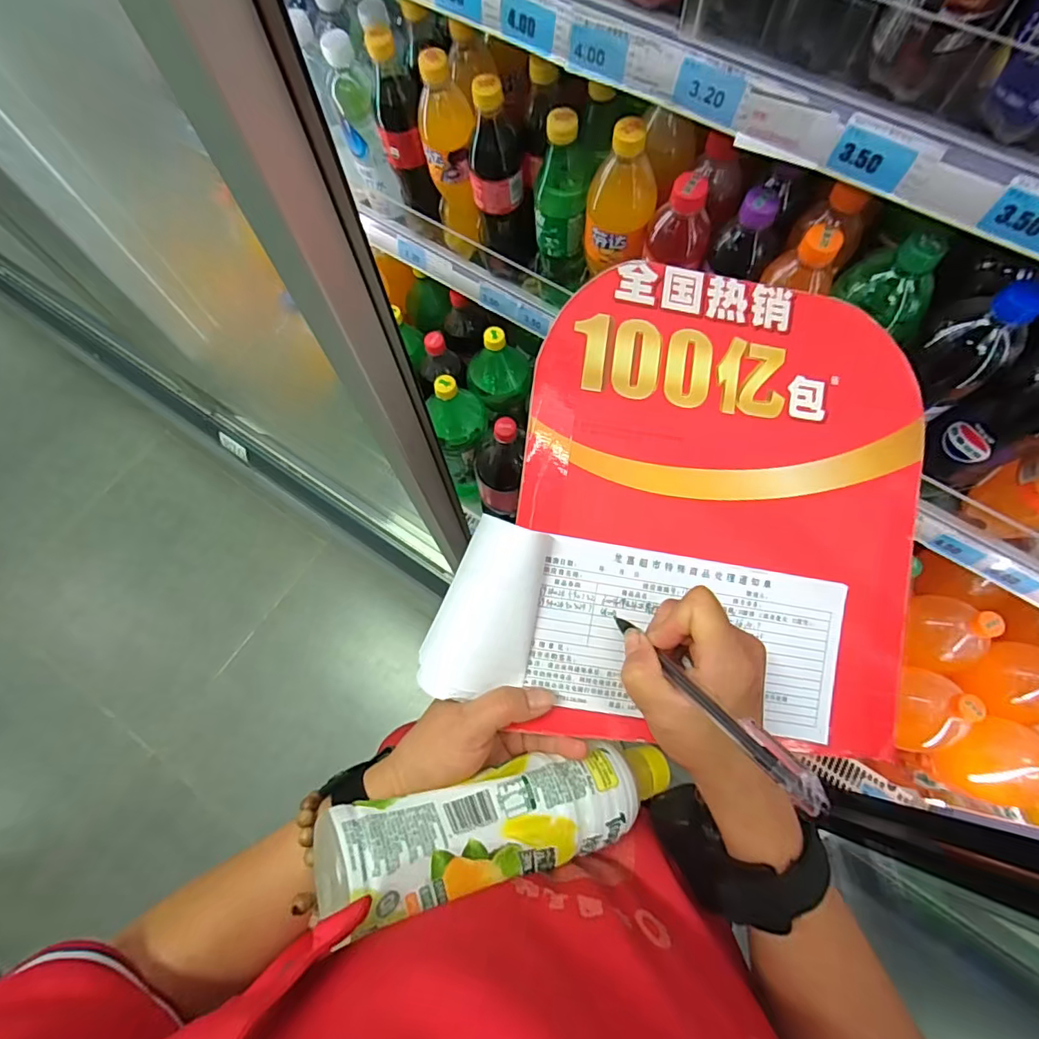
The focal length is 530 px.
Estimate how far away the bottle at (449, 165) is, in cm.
64.6
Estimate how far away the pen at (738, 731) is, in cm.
26.4
